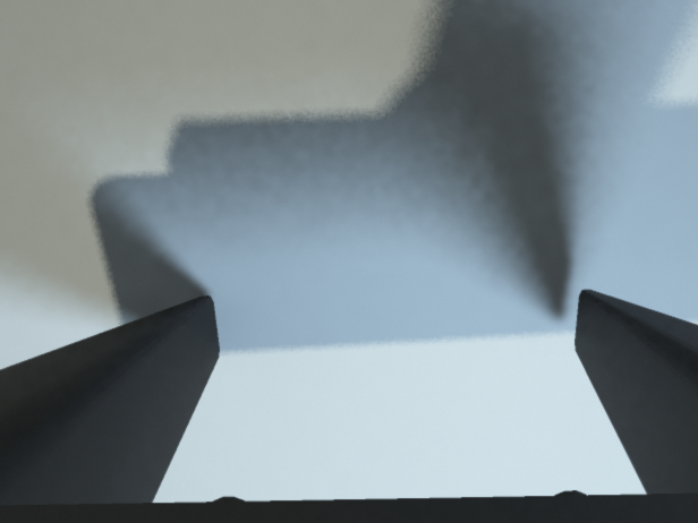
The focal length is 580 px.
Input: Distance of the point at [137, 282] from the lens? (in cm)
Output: 14.5 centimetres.
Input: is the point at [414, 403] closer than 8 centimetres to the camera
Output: No.
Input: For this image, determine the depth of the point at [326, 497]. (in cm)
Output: 17.6 centimetres.
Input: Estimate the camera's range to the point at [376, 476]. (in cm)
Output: 17.2 centimetres.
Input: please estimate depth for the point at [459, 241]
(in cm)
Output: 14.0 centimetres.
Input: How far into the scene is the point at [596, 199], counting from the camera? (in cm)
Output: 13.5 centimetres.
